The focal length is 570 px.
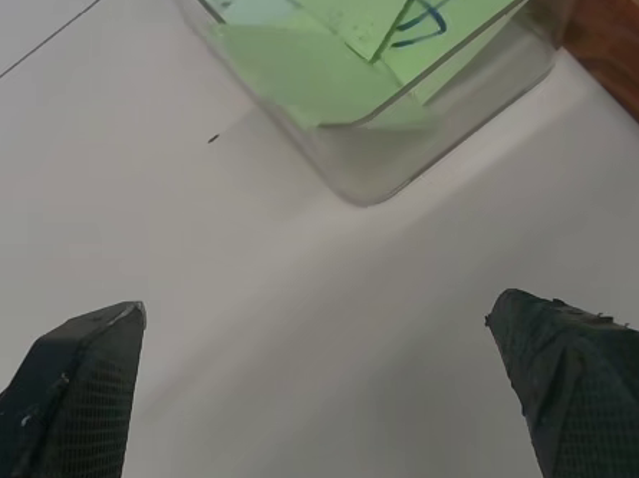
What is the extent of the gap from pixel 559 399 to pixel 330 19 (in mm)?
169

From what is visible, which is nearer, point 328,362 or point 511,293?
point 511,293

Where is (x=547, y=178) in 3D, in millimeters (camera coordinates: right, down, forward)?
(75, -20, 191)

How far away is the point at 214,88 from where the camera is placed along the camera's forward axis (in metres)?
0.232

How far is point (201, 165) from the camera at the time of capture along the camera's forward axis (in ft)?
0.723

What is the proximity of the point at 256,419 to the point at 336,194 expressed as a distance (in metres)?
0.083

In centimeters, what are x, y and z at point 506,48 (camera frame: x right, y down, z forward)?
(6.6, -6.8, 20.7)

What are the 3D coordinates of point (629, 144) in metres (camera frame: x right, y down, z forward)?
(0.100, -0.030, 0.189)

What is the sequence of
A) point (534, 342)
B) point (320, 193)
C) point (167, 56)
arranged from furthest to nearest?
point (167, 56), point (320, 193), point (534, 342)

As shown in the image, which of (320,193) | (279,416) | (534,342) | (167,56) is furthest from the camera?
(167,56)

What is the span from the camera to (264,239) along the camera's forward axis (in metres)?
0.204

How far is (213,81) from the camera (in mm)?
234

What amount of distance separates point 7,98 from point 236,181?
132mm

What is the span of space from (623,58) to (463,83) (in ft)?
0.166

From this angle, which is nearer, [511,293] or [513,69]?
[511,293]

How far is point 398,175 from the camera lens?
20.2cm

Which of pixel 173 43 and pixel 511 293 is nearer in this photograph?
pixel 511 293

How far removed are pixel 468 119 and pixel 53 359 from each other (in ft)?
0.559

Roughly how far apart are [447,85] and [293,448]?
135mm

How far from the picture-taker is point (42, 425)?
5.9cm

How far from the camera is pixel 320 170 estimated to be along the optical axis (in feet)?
0.687

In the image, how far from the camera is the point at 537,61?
206 mm

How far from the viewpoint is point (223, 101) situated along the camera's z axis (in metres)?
0.229
